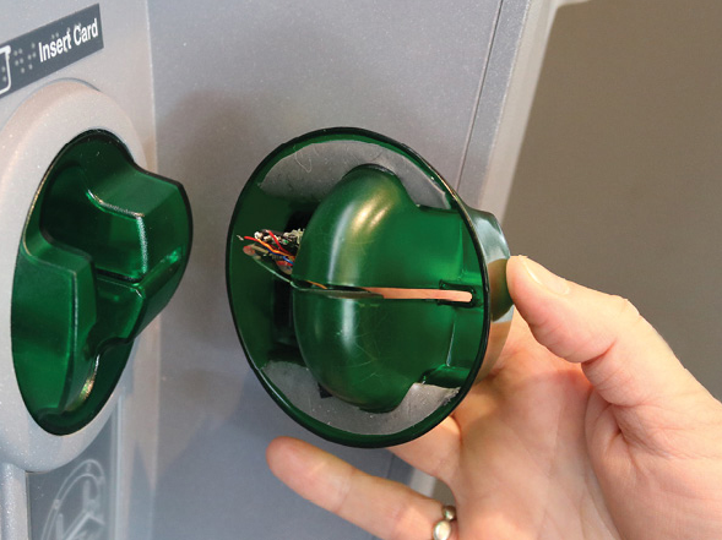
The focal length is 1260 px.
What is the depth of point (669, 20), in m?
0.533
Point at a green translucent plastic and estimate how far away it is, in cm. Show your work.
Pixel: (352, 315)
Endpoints: (264, 161), (455, 405)
Size in pixels = sqrt((455 - 264)**2 + (405 - 161)**2) = 310 px
Physical size ~ 9.2 cm
Distance = focal length * physical size / size in pixels = 1260 * 9.2 / 310 = 37.4 cm
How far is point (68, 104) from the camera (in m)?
0.348
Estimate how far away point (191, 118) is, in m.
0.411
